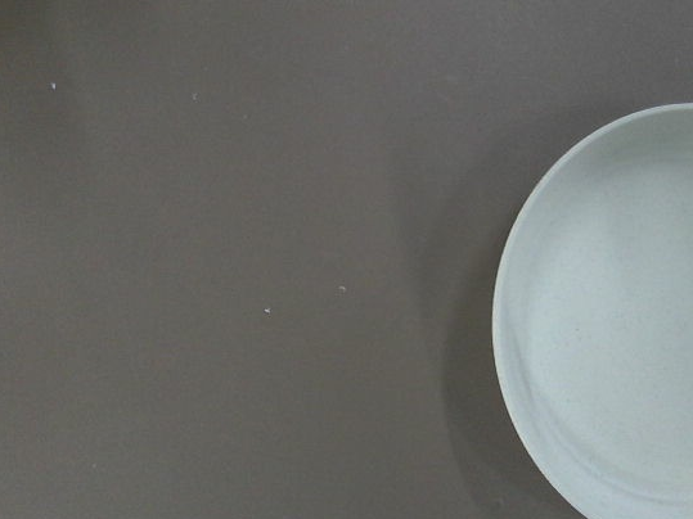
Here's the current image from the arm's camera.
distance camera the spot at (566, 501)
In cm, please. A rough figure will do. around 27 centimeters
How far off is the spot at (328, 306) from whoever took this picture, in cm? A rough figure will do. around 27 centimeters
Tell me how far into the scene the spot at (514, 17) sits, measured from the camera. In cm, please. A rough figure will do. around 29 centimeters
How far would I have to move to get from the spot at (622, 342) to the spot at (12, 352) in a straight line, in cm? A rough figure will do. around 27 centimeters
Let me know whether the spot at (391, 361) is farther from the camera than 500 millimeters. no
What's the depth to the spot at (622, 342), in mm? around 278 millimeters
